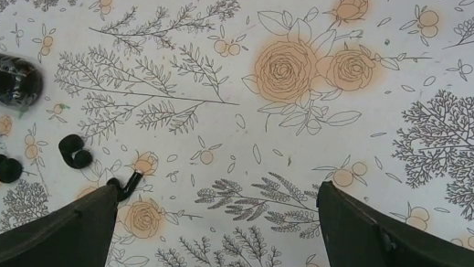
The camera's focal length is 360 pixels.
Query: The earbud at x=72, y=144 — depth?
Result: 11 in
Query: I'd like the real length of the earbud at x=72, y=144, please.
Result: 1 in
